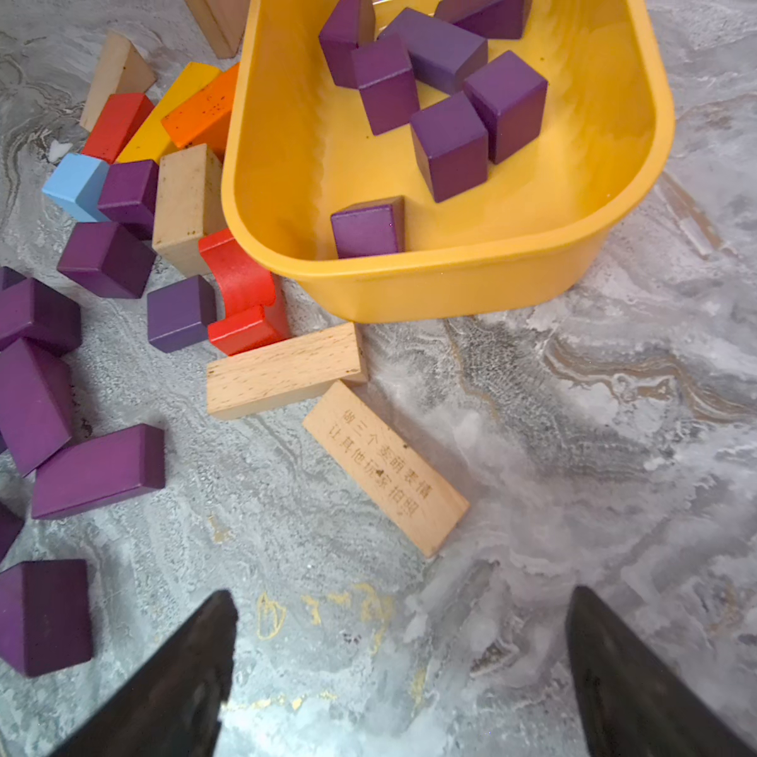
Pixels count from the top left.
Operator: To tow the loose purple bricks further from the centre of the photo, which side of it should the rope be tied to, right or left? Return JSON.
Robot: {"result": "left"}
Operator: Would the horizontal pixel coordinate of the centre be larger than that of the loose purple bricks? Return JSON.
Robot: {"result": "yes"}
